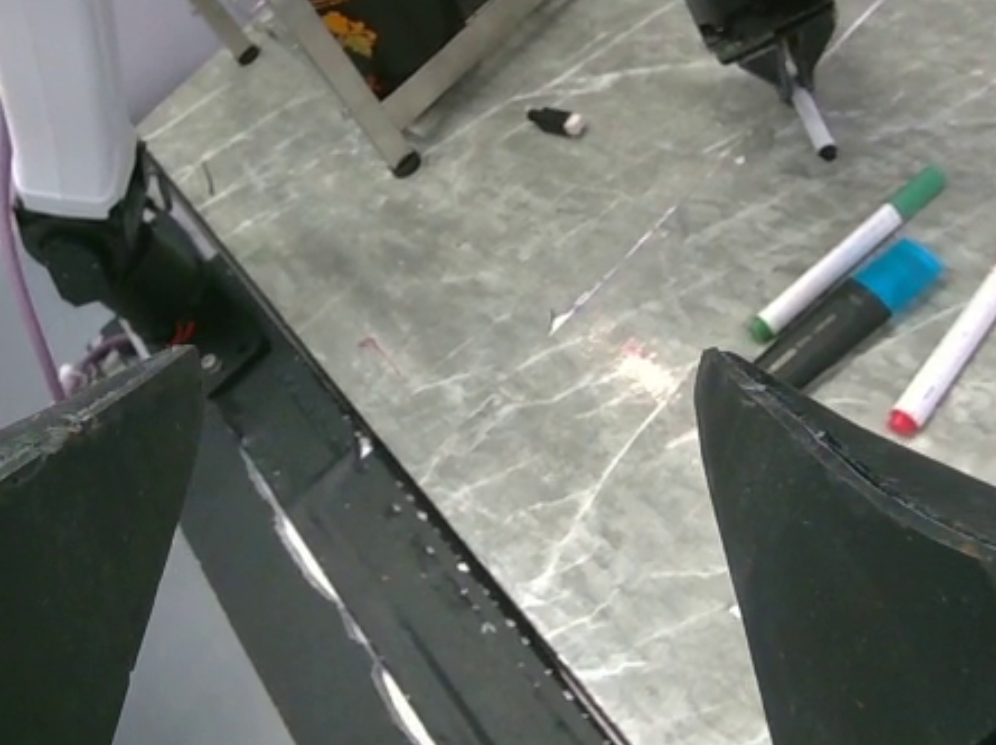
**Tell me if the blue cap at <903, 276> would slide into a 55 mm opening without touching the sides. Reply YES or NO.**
YES

